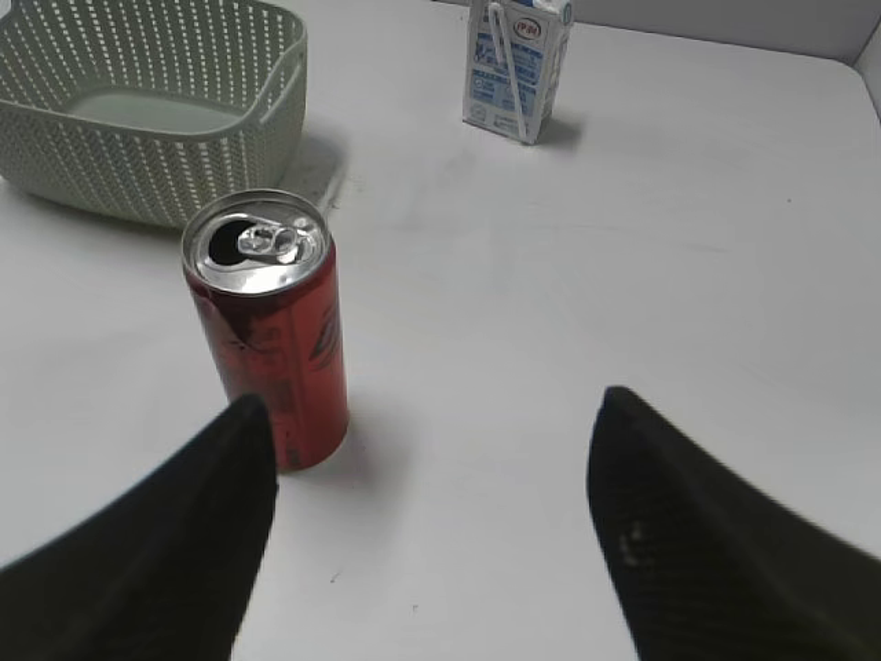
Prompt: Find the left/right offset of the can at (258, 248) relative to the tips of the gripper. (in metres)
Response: 0.062 m left to line up with the can at (258, 248).

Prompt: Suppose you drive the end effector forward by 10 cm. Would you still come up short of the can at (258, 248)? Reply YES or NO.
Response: YES

